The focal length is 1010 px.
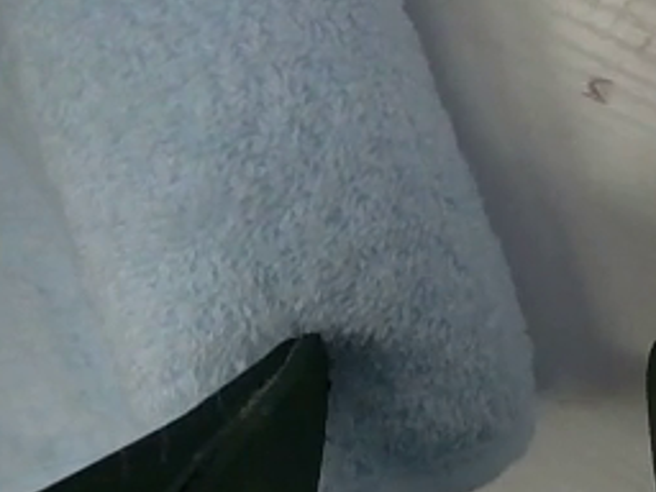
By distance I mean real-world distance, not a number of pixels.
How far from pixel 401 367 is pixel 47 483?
0.438 feet

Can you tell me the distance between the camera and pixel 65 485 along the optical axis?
0.095 m

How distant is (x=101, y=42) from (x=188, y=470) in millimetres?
85

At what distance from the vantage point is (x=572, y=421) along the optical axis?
0.179m

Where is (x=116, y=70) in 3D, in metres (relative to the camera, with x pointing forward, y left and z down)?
(0.160, 0.032, -0.027)

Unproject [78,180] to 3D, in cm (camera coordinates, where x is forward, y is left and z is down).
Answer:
(16.7, 3.9, -1.0)

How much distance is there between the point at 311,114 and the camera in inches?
6.10

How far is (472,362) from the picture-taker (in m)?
0.158

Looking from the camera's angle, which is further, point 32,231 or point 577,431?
point 32,231

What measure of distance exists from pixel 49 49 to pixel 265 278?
49mm

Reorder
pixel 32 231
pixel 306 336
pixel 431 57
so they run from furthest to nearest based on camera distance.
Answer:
pixel 32 231, pixel 431 57, pixel 306 336

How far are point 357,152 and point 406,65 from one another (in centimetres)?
1.7

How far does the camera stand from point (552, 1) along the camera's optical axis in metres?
0.157

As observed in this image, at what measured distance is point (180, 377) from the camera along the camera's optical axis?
16.2cm

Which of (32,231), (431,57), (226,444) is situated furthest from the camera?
(32,231)

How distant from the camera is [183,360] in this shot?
162 mm

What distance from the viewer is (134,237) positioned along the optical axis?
0.164m

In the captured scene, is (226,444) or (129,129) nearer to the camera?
(226,444)

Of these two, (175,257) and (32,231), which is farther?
(32,231)

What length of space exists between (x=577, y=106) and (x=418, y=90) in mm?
26

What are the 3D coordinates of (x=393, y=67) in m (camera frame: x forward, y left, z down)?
(0.158, -0.010, -0.028)

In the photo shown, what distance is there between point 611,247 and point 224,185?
2.49 inches

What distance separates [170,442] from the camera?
10.6 centimetres
